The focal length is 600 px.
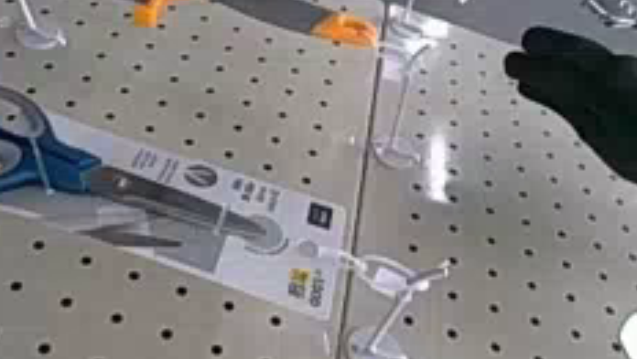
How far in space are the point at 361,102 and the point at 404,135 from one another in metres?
0.04

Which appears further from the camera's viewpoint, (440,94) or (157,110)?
(440,94)

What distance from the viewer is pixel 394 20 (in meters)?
0.59

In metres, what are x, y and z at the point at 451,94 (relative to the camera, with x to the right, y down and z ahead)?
(0.113, -0.073, 0.545)

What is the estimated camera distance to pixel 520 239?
0.45 m

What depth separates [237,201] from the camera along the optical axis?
285 millimetres

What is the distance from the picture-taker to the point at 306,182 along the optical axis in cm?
42.7

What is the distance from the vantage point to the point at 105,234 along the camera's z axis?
0.803ft

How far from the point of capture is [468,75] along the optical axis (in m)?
0.57

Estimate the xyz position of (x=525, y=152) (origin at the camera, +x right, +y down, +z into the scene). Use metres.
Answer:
(0.169, -0.022, 0.523)

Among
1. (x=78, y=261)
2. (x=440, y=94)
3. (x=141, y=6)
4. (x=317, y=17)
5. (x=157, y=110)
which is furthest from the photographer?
(x=440, y=94)

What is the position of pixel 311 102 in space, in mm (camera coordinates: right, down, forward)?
(-7, -60, 479)

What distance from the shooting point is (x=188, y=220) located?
264mm

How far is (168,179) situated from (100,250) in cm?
8.5

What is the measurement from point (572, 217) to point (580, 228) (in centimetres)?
1.0

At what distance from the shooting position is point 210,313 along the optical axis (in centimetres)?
33.2

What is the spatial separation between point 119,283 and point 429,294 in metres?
0.20

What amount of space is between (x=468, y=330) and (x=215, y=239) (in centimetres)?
19.7

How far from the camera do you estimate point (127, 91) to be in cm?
42.7

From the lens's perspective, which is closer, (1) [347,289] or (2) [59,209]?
(2) [59,209]

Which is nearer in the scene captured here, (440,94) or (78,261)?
(78,261)

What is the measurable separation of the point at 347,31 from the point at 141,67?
16.0 centimetres

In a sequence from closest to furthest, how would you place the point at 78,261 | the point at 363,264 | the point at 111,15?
the point at 363,264 → the point at 78,261 → the point at 111,15
